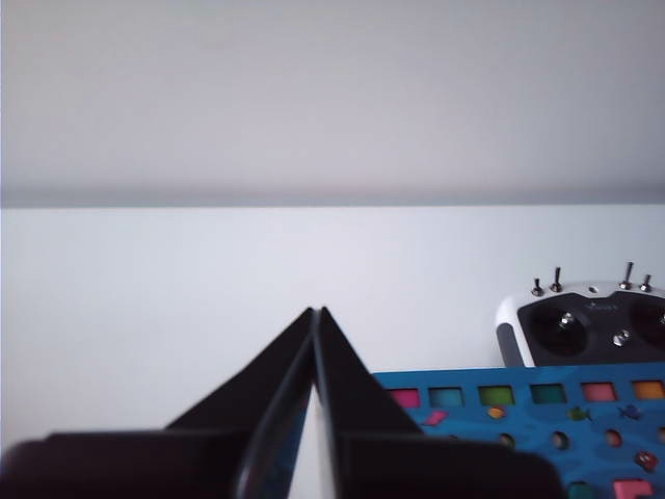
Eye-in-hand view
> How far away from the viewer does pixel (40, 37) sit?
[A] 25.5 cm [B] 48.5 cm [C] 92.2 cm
B
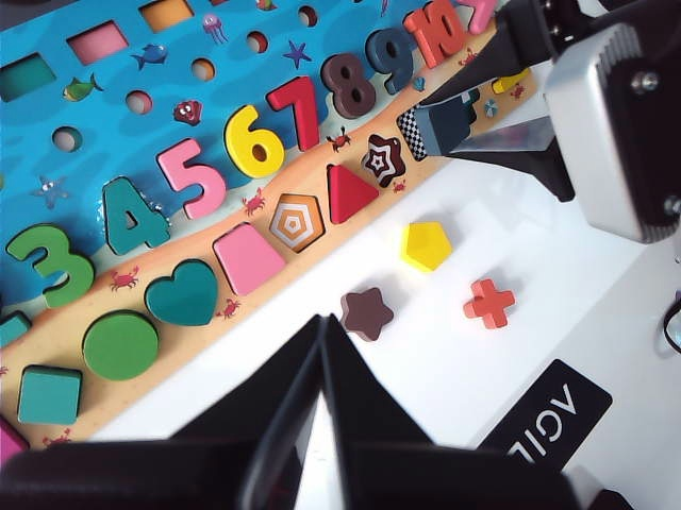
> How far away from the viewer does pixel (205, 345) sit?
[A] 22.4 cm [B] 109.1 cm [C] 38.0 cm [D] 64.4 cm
A
